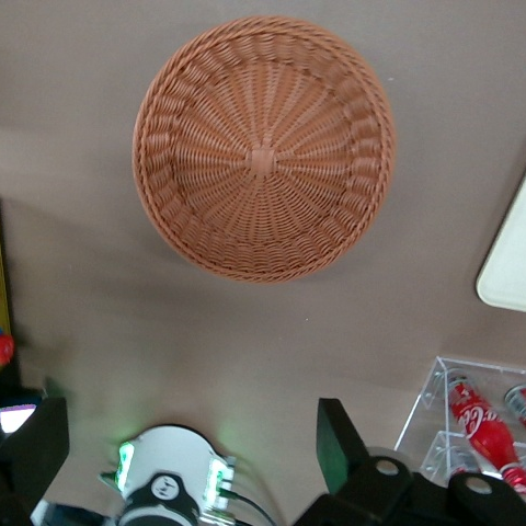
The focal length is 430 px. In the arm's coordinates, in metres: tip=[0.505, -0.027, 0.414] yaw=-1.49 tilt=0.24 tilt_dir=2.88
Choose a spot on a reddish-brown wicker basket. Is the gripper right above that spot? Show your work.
Reddish-brown wicker basket: at (264, 145)
Spot straight below the gripper: (241, 188)
Error right in the image ≈ 0.027 m
Error up in the image ≈ 0.052 m
Image right, in the arm's axes = (cos(yaw), sin(yaw)) = (cos(-1.49), sin(-1.49)) = (0.081, -0.997)
Image up, in the arm's axes = (-sin(yaw), cos(yaw)) = (0.997, 0.081)
Move = error right × image right + error up × image up = 0.027 × (0.081, -0.997) + 0.052 × (0.997, 0.081) = (0.054, -0.023) m
Target = tip + move = (0.505, -0.027) + (0.054, -0.023) = (0.559, -0.050) m
Distance to move = √(0.054² + (-0.023)²) = 0.059 m
Lined up (within 0.02 m)? 0.059 ≥ 0.02, so no
